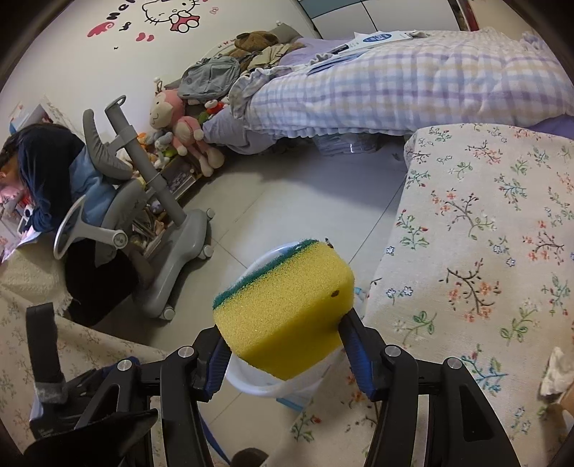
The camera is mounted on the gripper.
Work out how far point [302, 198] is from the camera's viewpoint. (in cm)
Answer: approximately 84.1 cm
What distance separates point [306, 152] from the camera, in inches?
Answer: approximately 41.2 in
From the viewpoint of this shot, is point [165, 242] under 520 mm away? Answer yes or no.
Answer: no
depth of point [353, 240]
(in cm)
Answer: approximately 61.8 cm
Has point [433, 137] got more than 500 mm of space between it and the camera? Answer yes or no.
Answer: no
